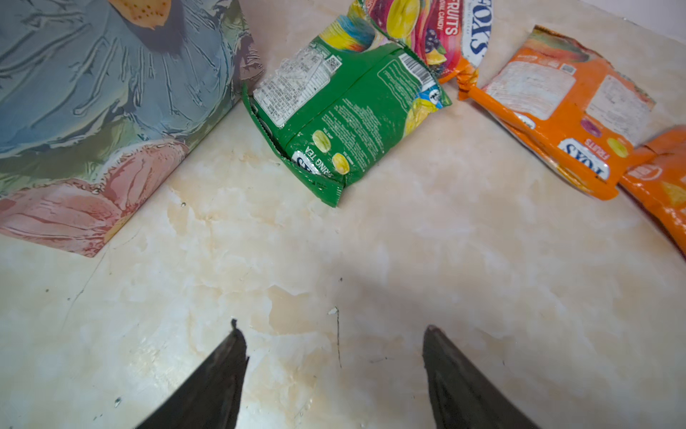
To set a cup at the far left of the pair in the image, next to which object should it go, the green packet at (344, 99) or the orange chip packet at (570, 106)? The green packet.
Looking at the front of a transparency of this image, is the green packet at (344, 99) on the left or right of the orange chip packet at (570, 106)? Left.
